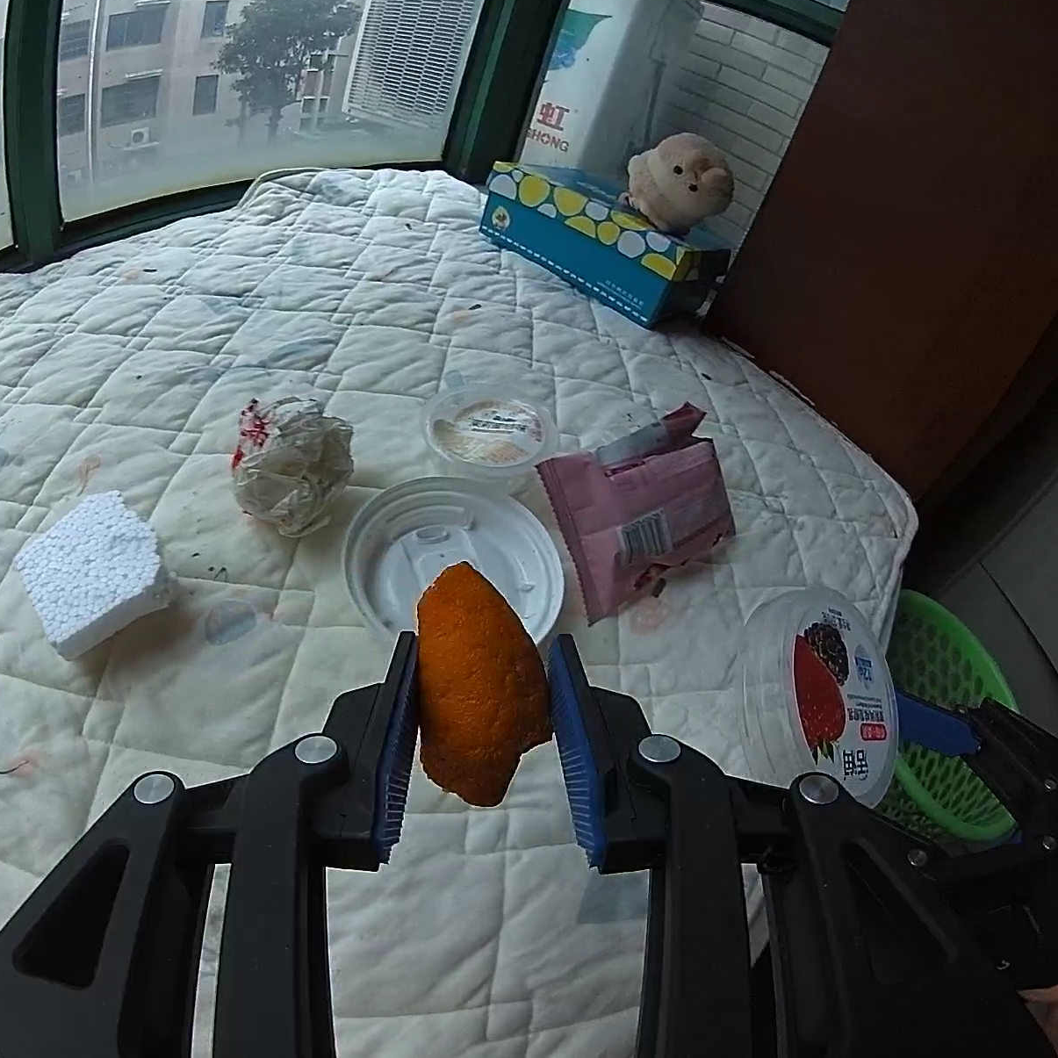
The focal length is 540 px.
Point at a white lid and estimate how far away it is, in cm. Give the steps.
Position in the image: (416, 529)
Endpoints: (342, 555), (561, 562)
Span in pixels = sqrt((561 - 342)^2 + (562 - 555)^2) = 219 px
Real span: about 9.8 cm
Distance = focal length * real span / span in pixels = 540 * 9.8 / 219 = 24.2 cm
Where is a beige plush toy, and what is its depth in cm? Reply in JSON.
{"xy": [680, 183], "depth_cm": 37.1}
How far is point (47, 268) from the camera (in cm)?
34.9
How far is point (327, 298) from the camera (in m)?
0.384
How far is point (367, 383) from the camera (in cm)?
32.4
